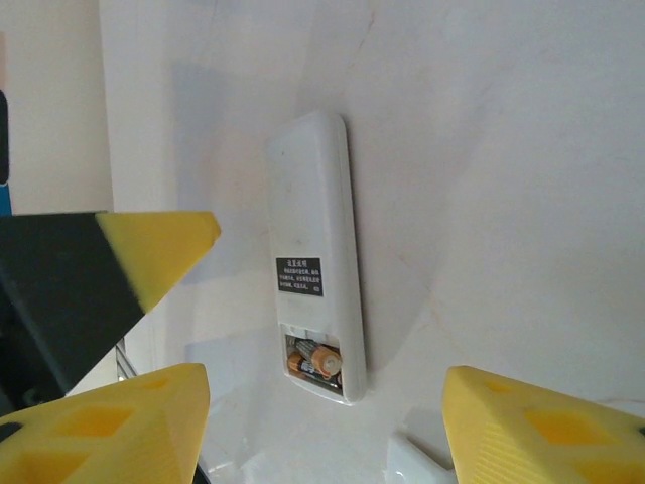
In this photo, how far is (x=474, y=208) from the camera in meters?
0.13

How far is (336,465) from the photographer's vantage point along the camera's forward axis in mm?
211

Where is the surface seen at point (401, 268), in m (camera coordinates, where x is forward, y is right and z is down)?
(0.162, 0.033, 0.011)

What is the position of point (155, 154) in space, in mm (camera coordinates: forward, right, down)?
(420, -176, -93)

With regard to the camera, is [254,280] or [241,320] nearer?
[254,280]

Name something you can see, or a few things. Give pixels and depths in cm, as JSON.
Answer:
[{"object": "remote control", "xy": [313, 242], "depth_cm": 17.9}, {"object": "loose cover", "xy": [419, 459], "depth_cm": 15.7}]

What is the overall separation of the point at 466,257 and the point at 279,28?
0.16 meters

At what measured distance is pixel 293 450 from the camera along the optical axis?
24.6 cm

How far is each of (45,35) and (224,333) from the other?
576 millimetres

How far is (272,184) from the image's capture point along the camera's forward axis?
20.0cm

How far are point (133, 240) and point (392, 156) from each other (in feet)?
0.34

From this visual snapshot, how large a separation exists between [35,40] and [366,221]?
2.187 ft

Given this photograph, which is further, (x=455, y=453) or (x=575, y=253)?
(x=575, y=253)

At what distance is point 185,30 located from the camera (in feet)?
1.06

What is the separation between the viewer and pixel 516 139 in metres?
0.12

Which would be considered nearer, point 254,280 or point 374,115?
point 374,115

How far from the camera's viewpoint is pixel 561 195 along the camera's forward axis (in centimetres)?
11.2

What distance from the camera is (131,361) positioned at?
62.3cm
